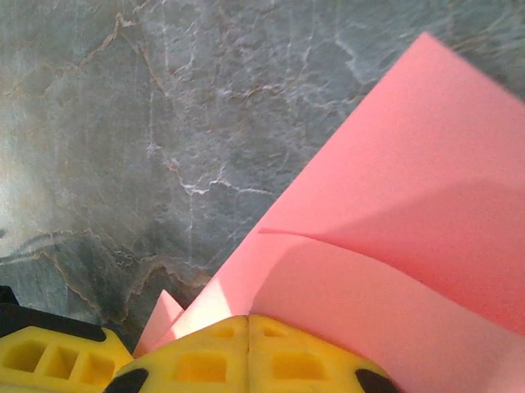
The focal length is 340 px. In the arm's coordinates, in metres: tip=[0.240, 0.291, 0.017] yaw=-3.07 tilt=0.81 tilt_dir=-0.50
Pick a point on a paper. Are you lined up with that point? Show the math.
Paper: at (414, 188)
Where the gripper would land if lowered straight down: (257, 329)
Gap right in the image ≈ 0.042 m
Gap up in the image ≈ 0.039 m
Image right, in the arm's axes = (cos(yaw), sin(yaw)) = (cos(-3.07), sin(-3.07)) = (-0.997, -0.072)
Image up, in the arm's axes = (-sin(yaw), cos(yaw)) = (0.072, -0.997)
Move = gap right × image right + gap up × image up = 0.042 × (-0.997, -0.072) + 0.039 × (0.072, -0.997) = (-0.039, -0.042) m
Goal = tip + move = (0.240, 0.291) + (-0.039, -0.042) = (0.201, 0.249) m
Length of the move = √((-0.039)² + (-0.042)²) = 0.057 m
Lined up (within 0.02 m)? 0.057 ≥ 0.02, so no
